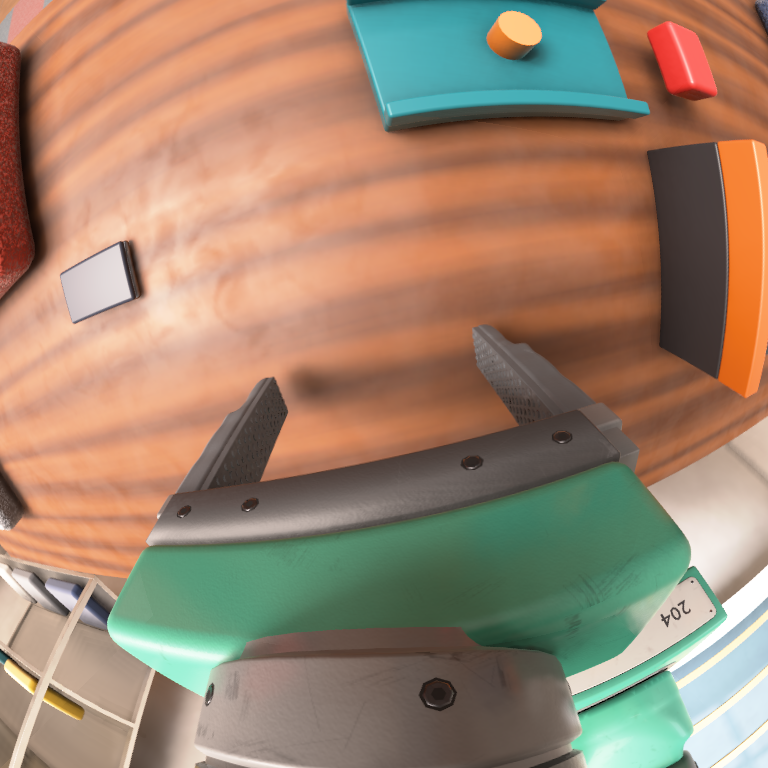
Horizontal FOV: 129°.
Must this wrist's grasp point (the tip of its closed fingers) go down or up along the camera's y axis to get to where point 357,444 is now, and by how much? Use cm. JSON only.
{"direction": "down", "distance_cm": 4.8}

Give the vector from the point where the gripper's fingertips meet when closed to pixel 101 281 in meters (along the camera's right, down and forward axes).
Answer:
(-0.179, -0.060, -0.023)

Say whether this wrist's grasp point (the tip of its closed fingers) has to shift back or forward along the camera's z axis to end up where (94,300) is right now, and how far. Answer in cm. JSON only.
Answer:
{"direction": "back", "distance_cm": 1.9}

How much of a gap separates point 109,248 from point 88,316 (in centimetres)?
5.2

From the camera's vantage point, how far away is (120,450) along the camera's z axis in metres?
0.229

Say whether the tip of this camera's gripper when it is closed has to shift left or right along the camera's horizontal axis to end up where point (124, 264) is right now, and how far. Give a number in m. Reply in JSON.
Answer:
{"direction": "left", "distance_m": 0.157}

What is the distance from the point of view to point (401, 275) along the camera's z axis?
7.28 inches

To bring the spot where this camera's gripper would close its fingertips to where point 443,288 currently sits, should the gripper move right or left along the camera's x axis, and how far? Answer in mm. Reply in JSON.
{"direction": "right", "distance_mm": 39}

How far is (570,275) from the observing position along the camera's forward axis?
0.186 meters

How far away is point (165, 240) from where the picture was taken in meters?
0.166

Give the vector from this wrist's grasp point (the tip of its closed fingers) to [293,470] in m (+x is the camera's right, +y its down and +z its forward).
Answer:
(-0.062, 0.070, 0.053)

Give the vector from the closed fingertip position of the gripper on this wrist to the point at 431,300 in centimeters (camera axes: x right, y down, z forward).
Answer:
(3.2, -4.1, 0.6)

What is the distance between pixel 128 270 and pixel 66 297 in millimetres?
67

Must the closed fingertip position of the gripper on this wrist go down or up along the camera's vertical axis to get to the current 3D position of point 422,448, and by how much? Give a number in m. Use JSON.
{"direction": "down", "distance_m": 0.052}

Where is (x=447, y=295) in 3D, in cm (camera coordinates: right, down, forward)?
(3.7, -5.1, 19.1)

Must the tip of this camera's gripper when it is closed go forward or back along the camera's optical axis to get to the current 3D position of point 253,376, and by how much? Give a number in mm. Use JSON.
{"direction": "forward", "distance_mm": 21}

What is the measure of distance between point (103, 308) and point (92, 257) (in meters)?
0.036

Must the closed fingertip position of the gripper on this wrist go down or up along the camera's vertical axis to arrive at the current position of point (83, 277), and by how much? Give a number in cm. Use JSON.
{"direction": "up", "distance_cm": 6.5}

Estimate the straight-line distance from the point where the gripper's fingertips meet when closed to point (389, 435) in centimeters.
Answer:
6.0

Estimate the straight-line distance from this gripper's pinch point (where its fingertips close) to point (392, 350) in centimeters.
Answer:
2.4
